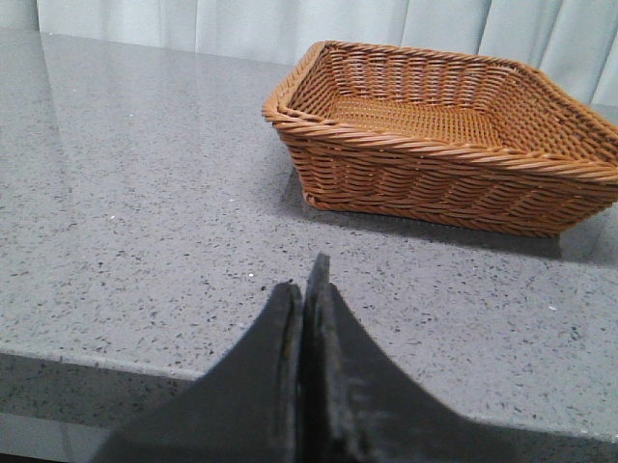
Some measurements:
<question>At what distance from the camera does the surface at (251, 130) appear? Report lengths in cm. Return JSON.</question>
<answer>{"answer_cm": 45.3}</answer>
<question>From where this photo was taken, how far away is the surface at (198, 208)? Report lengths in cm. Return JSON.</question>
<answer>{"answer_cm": 30.7}</answer>
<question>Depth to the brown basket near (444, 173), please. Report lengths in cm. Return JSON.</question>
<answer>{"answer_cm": 27.3}</answer>
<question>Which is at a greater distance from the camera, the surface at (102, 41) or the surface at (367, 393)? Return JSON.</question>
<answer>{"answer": "surface at (102, 41)"}</answer>
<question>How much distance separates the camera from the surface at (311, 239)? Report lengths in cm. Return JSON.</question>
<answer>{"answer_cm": 28.6}</answer>
